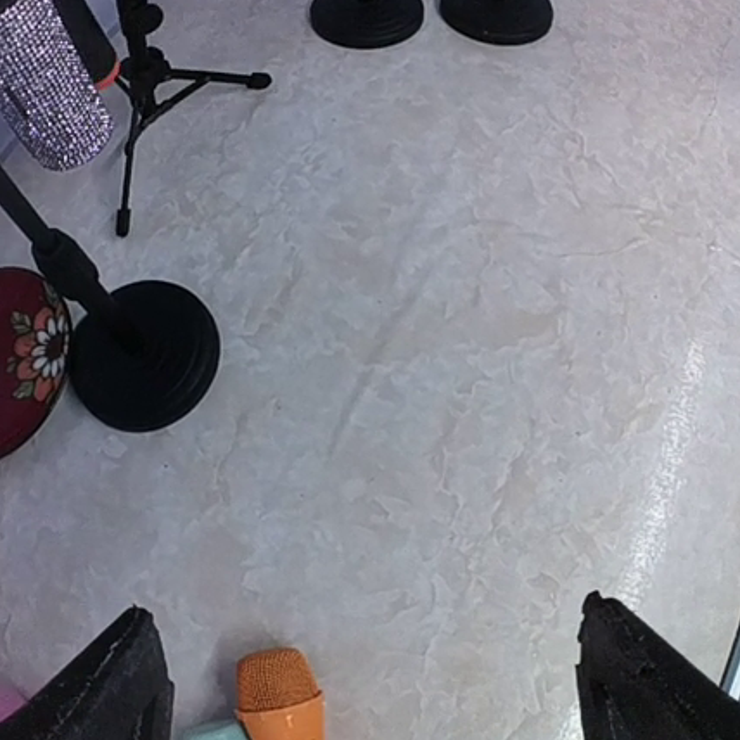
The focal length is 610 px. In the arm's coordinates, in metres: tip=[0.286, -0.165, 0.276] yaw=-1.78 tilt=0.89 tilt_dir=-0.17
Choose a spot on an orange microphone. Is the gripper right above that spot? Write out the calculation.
Orange microphone: at (280, 714)
Going straight down, the gripper lands at: (394, 612)
Gap right in the picture ≈ -0.060 m
Gap up in the picture ≈ -0.056 m
Picture right, in the arm's axes = (cos(yaw), sin(yaw)) = (cos(-1.78), sin(-1.78)) = (-0.208, -0.978)
Picture up, in the arm's axes = (-sin(yaw), cos(yaw)) = (0.978, -0.208)
Move = gap right · picture right + gap up · picture up = -0.060 · (-0.208, -0.978) + (-0.056) · (0.978, -0.208) = (-0.042, 0.070) m
New position = tip + move = (0.286, -0.165) + (-0.042, 0.070) = (0.244, -0.095) m
Length of the move = √((-0.042)² + 0.070²) = 0.082 m
Lined up (within 0.02 m)? 0.082 ≥ 0.02, so no
